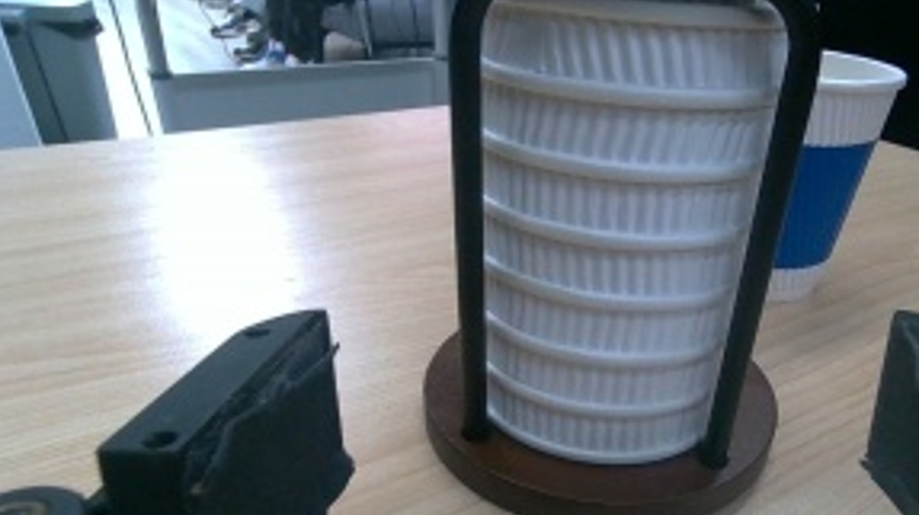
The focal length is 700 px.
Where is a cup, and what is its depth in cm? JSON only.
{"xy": [830, 148], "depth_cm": 25.1}
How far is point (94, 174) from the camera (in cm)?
37.8
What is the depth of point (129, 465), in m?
0.068
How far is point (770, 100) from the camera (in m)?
0.140
